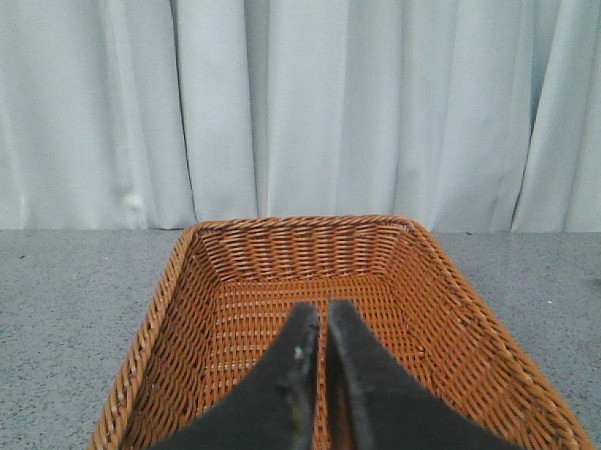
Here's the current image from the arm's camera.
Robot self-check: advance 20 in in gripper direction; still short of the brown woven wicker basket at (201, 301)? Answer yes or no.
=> no
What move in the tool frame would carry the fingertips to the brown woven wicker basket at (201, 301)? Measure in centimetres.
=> Move 10.1 cm to the left, 14.8 cm down and 28.7 cm forward.
